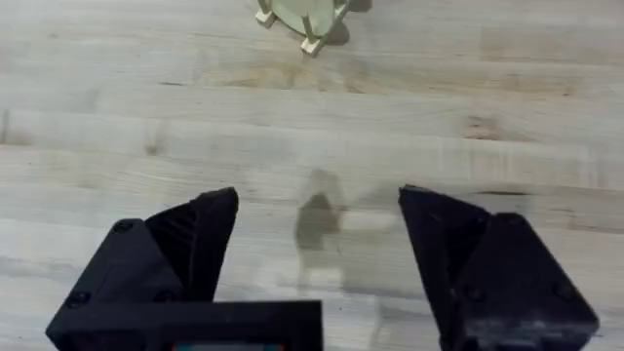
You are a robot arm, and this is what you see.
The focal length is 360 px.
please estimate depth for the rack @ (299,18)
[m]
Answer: 0.399 m
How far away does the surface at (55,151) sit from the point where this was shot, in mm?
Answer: 441 mm
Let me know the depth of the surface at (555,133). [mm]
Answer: 389 mm
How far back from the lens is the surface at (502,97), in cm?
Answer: 39.9 cm
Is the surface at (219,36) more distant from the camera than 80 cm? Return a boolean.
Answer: False
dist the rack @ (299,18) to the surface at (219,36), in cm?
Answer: 10.8 cm
